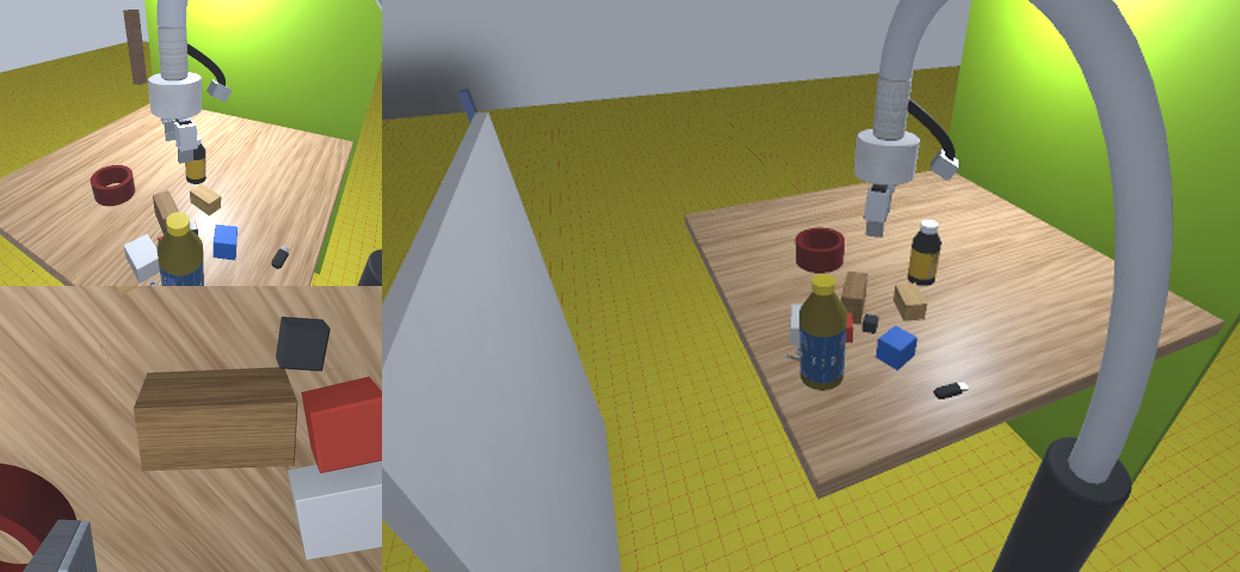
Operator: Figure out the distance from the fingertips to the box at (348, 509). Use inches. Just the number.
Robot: 7
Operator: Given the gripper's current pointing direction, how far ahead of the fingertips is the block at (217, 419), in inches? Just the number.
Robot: 5
